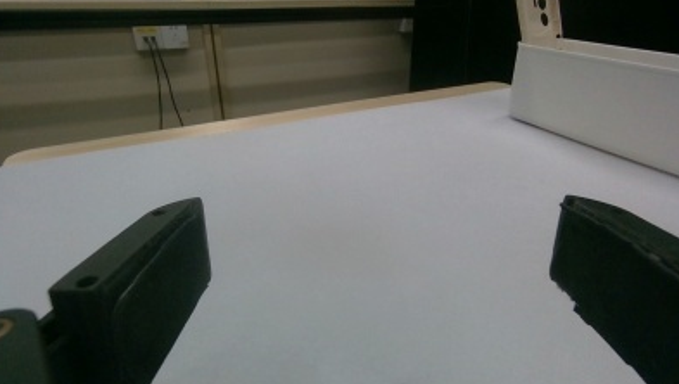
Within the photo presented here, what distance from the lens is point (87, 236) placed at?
0.263m

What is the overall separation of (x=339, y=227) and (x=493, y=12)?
133.8 centimetres

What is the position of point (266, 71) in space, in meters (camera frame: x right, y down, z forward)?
(-0.299, -0.496, 1.546)

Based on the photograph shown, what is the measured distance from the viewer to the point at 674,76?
1.091 feet

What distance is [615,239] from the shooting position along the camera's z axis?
0.242 ft

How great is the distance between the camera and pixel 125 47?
1.245 m

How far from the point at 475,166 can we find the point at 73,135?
4.611ft

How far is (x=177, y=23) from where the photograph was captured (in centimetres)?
100.4

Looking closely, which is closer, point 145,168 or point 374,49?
point 145,168

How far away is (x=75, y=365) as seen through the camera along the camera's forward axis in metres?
0.061

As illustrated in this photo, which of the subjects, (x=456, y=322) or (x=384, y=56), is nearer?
(x=456, y=322)

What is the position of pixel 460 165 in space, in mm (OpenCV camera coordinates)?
(121, -27, 374)

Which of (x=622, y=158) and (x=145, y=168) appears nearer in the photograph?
(x=145, y=168)

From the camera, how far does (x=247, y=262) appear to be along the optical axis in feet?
0.805

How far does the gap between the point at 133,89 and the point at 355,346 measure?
4.627 feet

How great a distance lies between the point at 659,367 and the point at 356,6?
131.7 centimetres

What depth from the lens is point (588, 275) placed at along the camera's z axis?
8.1cm

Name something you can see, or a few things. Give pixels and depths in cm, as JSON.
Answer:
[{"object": "phone case", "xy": [539, 12], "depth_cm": 47.1}]
